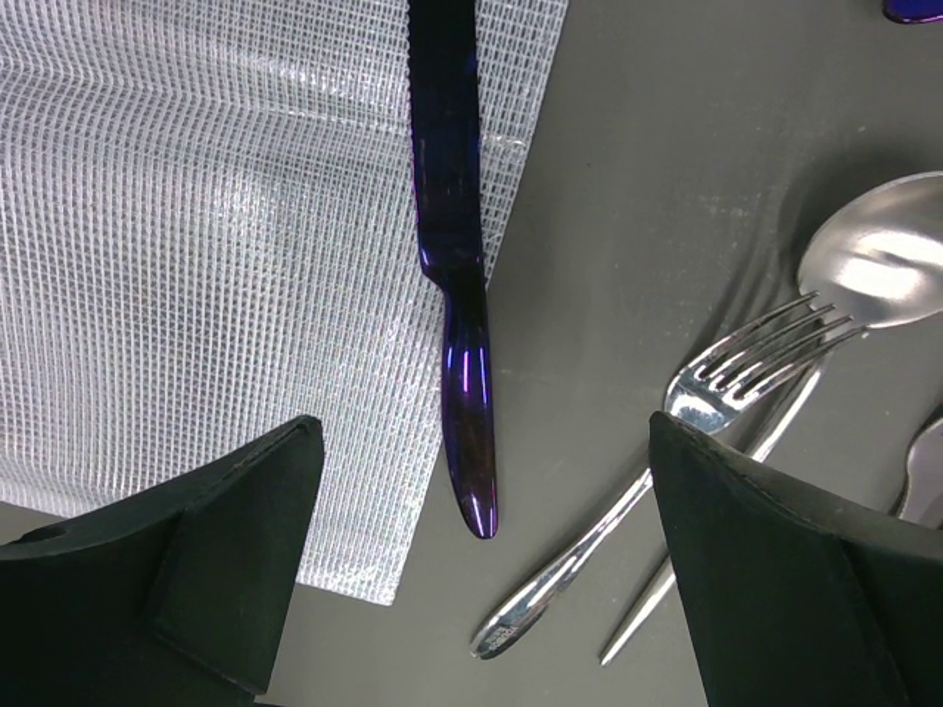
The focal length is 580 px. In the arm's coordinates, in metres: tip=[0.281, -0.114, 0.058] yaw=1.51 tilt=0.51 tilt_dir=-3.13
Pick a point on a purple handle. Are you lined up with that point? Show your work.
Purple handle: at (466, 352)
Spot straight below the gripper: (488, 370)
Gap right in the picture ≈ -0.006 m
Gap up in the picture ≈ 0.007 m
Picture right, in the arm's axes = (cos(yaw), sin(yaw)) = (cos(1.51), sin(1.51)) = (0.061, 0.998)
Picture up, in the arm's axes = (-sin(yaw), cos(yaw)) = (-0.998, 0.061)
Move = gap right × picture right + gap up × picture up = -0.006 × (0.061, 0.998) + 0.007 × (-0.998, 0.061) = (-0.007, -0.006) m
Target = tip + move = (0.281, -0.114) + (-0.007, -0.006) = (0.274, -0.120) m
Distance to move = √((-0.007)² + (-0.006)²) = 0.009 m
Lined up (within 0.02 m)? 0.009 < 0.02, so yes
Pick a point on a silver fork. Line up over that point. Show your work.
Silver fork: at (752, 361)
Spot straight below the gripper: (488, 370)
Gap right in the picture ≈ 0.084 m
Gap up in the picture ≈ 0.004 m
Picture right, in the arm's axes = (cos(yaw), sin(yaw)) = (cos(1.51), sin(1.51)) = (0.061, 0.998)
Picture up, in the arm's axes = (-sin(yaw), cos(yaw)) = (-0.998, 0.061)
Move = gap right × picture right + gap up × picture up = 0.084 × (0.061, 0.998) + 0.004 × (-0.998, 0.061) = (0.001, 0.084) m
Target = tip + move = (0.281, -0.114) + (0.001, 0.084) = (0.282, -0.030) m
Distance to move = √(0.001² + 0.084²) = 0.084 m
Lined up already (within 0.02 m)? 0.084 ≥ 0.02, so no
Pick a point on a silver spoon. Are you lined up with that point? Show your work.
Silver spoon: at (873, 261)
Spot straight below the gripper: (488, 370)
Gap right in the picture ≈ 0.103 m
Gap up in the picture ≈ 0.040 m
Picture right, in the arm's axes = (cos(yaw), sin(yaw)) = (cos(1.51), sin(1.51)) = (0.061, 0.998)
Picture up, in the arm's axes = (-sin(yaw), cos(yaw)) = (-0.998, 0.061)
Move = gap right × picture right + gap up × picture up = 0.103 × (0.061, 0.998) + 0.040 × (-0.998, 0.061) = (-0.034, 0.105) m
Target = tip + move = (0.281, -0.114) + (-0.034, 0.105) = (0.247, -0.009) m
Distance to move = √((-0.034)² + 0.105²) = 0.110 m
Lined up (within 0.02 m)? 0.110 ≥ 0.02, so no
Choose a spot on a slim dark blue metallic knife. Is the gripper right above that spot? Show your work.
Slim dark blue metallic knife: at (444, 62)
Spot straight below the gripper: (488, 370)
Gap right in the picture ≈ -0.011 m
Gap up in the picture ≈ 0.089 m
Picture right, in the arm's axes = (cos(yaw), sin(yaw)) = (cos(1.51), sin(1.51)) = (0.061, 0.998)
Picture up, in the arm's axes = (-sin(yaw), cos(yaw)) = (-0.998, 0.061)
Move = gap right × picture right + gap up × picture up = -0.011 × (0.061, 0.998) + 0.089 × (-0.998, 0.061) = (-0.089, -0.006) m
Target = tip + move = (0.281, -0.114) + (-0.089, -0.006) = (0.192, -0.120) m
Distance to move = √((-0.089)² + (-0.006)²) = 0.089 m
Lined up (within 0.02 m)? 0.089 ≥ 0.02, so no
